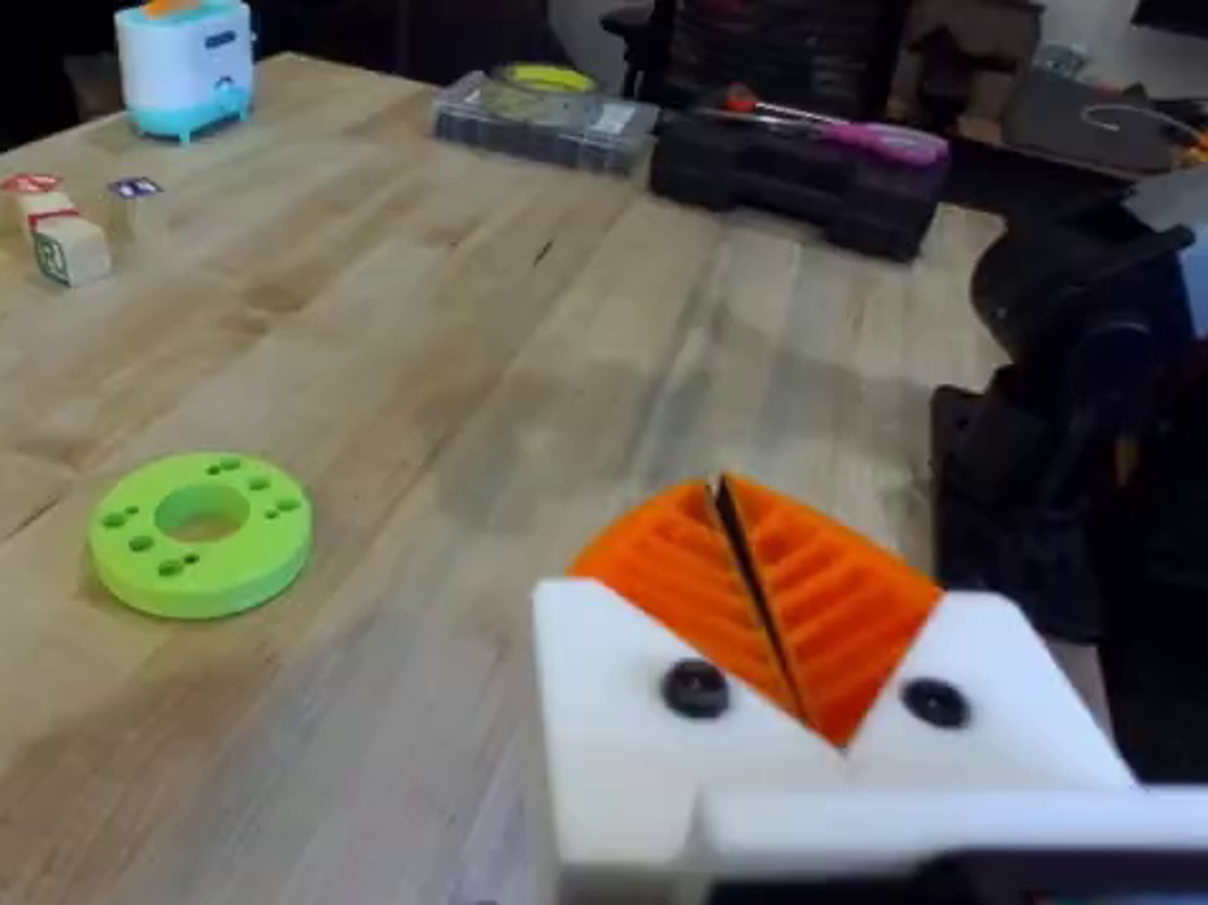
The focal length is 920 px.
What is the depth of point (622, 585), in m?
0.146
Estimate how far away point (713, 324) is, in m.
0.618
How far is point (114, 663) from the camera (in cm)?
34.3
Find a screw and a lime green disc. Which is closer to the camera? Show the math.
Screw: at (696, 683), depth ~ 11.8 cm
Lime green disc: at (203, 519), depth ~ 40.0 cm
Depths: 11.8 < 40.0
Closer: screw
